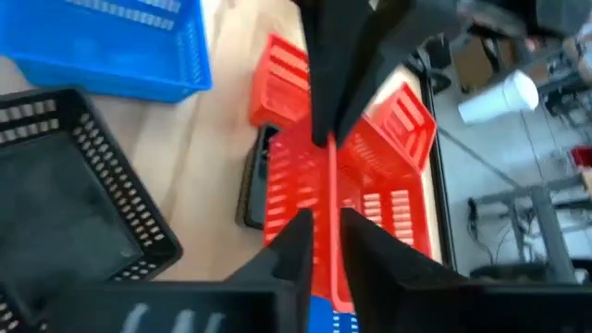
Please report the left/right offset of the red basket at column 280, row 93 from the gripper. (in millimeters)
38 mm left

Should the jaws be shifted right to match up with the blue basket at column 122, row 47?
no

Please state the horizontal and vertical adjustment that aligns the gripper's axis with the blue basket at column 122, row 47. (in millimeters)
191 mm left / 64 mm up

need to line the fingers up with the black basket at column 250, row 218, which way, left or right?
left

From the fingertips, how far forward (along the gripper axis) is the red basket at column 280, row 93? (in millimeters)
around 332 mm

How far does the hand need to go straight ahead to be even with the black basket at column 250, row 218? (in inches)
around 5.7 in

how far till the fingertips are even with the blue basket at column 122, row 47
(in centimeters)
around 23.1 cm

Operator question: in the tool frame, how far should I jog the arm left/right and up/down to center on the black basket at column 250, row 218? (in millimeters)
56 mm left / 83 mm down

